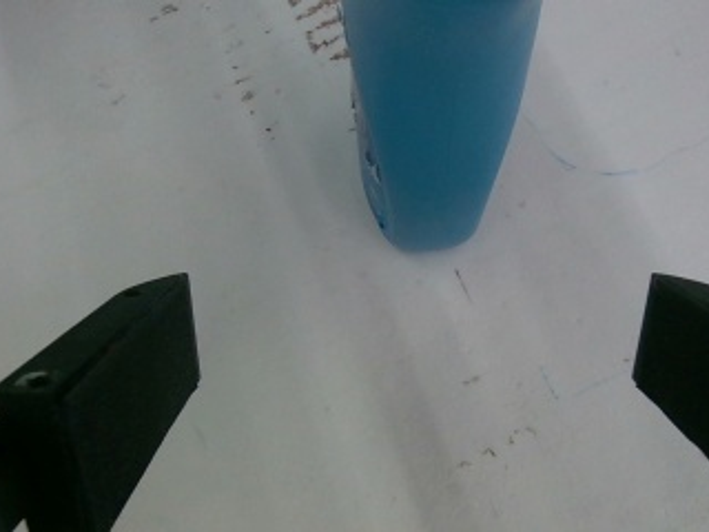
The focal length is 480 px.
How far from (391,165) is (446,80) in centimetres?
3.6

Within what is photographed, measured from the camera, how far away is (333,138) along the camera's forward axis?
0.231m

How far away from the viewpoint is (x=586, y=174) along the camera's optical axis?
0.697 feet

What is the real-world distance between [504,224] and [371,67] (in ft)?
0.372

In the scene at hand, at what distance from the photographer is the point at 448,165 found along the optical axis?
0.142 metres

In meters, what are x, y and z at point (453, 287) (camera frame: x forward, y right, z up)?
(0.205, 0.042, -0.009)

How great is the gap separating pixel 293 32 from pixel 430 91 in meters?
0.161

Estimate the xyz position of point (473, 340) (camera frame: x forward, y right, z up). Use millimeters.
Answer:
(198, 49, -31)

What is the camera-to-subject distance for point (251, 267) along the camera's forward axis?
217mm

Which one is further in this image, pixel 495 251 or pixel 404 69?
pixel 495 251

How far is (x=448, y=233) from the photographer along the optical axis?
0.185 metres

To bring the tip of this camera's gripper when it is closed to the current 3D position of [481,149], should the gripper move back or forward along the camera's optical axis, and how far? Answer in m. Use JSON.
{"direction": "forward", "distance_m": 0.028}

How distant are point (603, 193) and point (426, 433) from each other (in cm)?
12.9

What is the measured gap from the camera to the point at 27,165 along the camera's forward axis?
0.801 feet

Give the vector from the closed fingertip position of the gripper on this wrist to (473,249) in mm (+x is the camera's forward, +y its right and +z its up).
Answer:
(96, 39, 14)

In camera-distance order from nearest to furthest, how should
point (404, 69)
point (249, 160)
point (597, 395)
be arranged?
point (404, 69)
point (597, 395)
point (249, 160)

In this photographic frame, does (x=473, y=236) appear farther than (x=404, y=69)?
Yes

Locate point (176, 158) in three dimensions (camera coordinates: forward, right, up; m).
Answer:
(0.236, -0.086, 0.052)

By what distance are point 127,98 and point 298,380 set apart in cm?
16.9

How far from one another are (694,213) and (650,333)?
14.8 centimetres

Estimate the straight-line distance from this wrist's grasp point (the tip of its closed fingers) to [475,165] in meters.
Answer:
0.055

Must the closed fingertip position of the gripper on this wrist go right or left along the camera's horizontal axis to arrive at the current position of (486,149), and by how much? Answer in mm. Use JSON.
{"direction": "right", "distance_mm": 26}

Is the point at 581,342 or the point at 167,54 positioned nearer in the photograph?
the point at 581,342

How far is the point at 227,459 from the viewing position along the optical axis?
0.196 metres

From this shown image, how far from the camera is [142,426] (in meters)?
0.077

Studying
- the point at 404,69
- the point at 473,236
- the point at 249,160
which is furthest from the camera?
the point at 249,160

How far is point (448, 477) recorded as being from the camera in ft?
0.606
